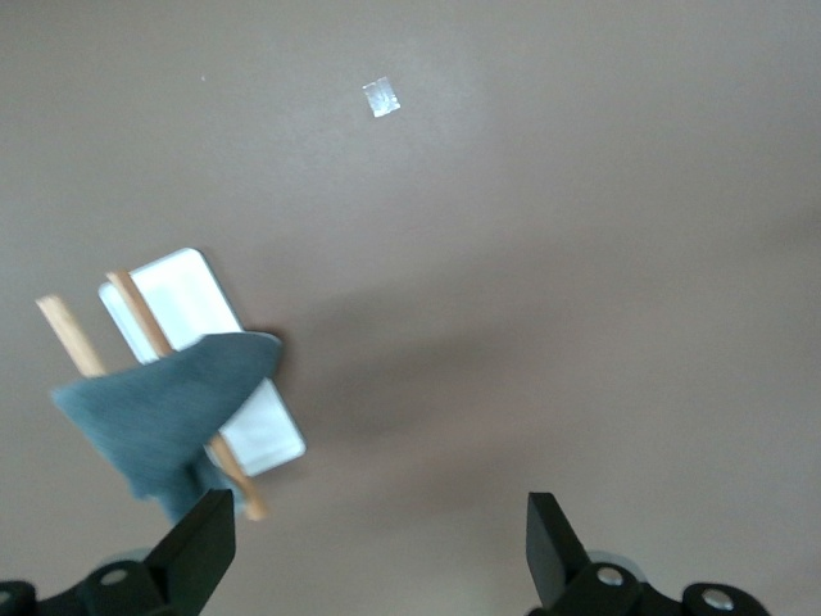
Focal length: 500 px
- Distance the end effector must still advance to draw even with the cloth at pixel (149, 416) (m)? No need to be exact.
- 0.21 m
- L/R offset to the cloth from the tips (m)? No need to be exact.
- left by 0.19 m
